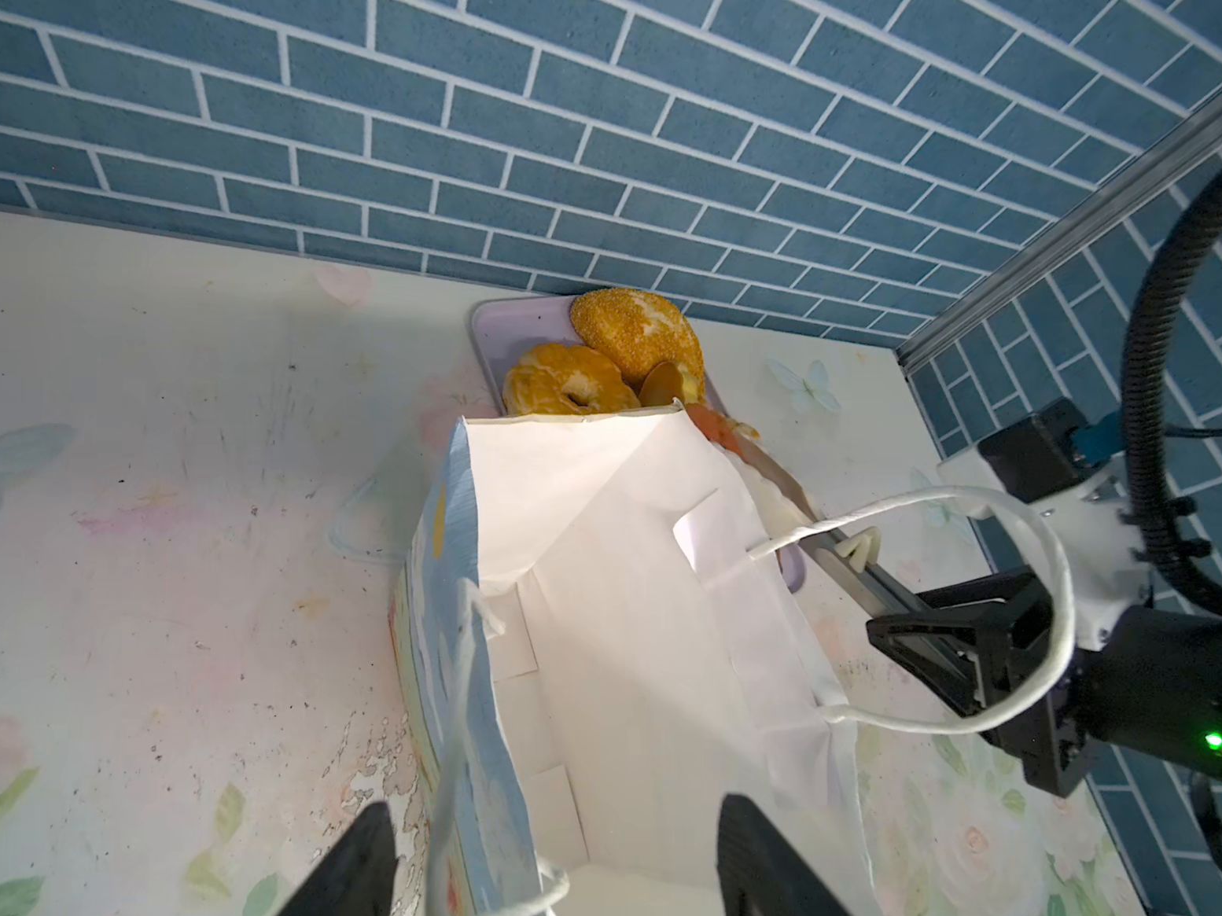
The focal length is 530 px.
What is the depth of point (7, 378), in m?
0.395
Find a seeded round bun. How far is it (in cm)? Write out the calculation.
Location: (636, 335)
Edges: (570, 317), (703, 357)
Size in the image = √((703 - 570)² + (357 - 317)²) = 139 px
Real size ≈ 15.0 cm
Depth = focal length · real size / size in the image = 530 · 15.0 / 139 = 57.2 cm
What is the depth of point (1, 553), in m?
0.350
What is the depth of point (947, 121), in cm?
51.8
